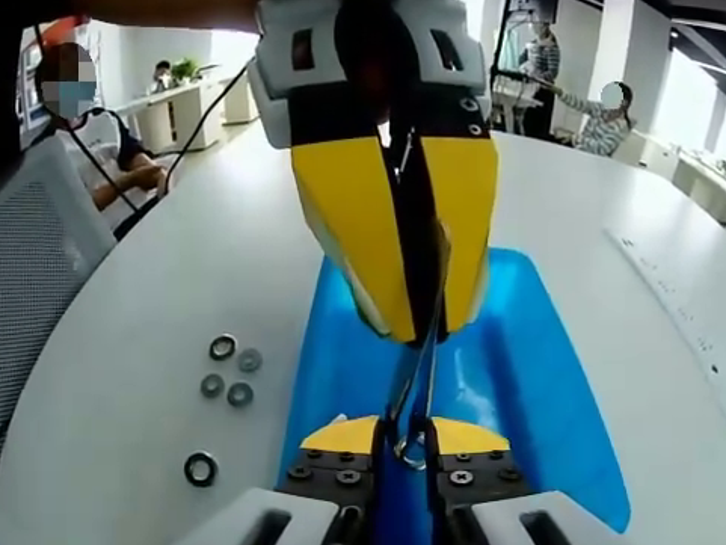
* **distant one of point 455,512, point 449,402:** point 449,402
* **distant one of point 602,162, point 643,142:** point 643,142
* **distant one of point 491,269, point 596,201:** point 596,201
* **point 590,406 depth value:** 9.6 cm
